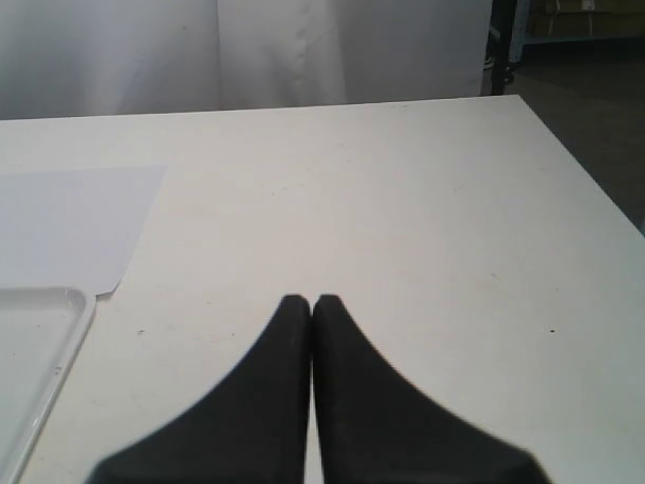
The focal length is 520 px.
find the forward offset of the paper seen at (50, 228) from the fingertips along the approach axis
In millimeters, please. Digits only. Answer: 344
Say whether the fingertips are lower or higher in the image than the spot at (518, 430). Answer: higher
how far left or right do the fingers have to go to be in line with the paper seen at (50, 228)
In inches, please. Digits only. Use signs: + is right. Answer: -8.9
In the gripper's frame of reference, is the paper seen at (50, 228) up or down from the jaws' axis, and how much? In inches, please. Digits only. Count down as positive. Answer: 4.0
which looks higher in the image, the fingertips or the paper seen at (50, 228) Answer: the paper seen at (50, 228)
